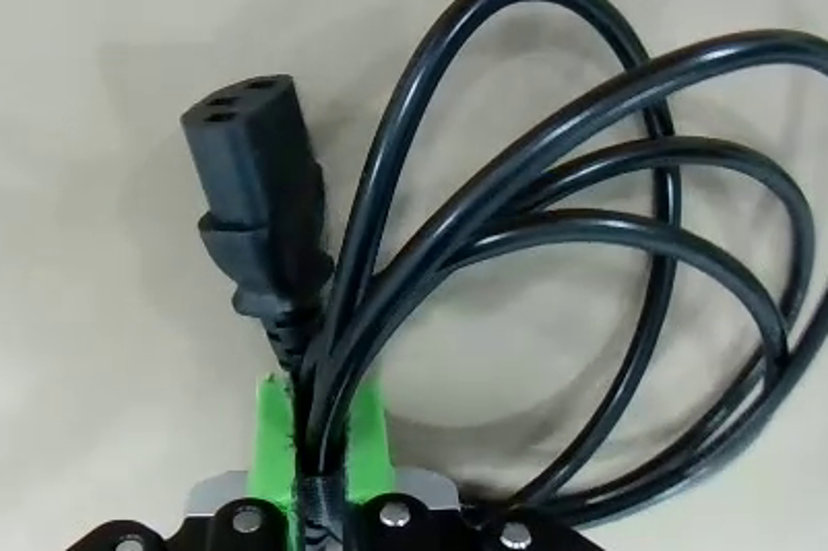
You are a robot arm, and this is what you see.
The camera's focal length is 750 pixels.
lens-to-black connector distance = 12.0 cm
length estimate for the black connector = 5.4 cm
